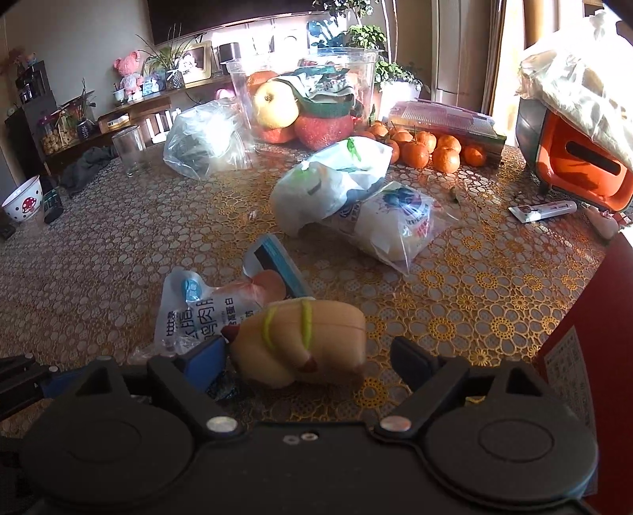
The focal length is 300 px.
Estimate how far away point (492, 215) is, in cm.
27.1
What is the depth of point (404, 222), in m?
0.201
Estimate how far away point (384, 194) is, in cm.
21.3
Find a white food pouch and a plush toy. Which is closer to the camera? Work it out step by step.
White food pouch: at (189, 312), depth ~ 18.8 cm
Plush toy: at (300, 344), depth ~ 12.0 cm
Comparison: 12.0 < 18.8
Closer to the camera: plush toy
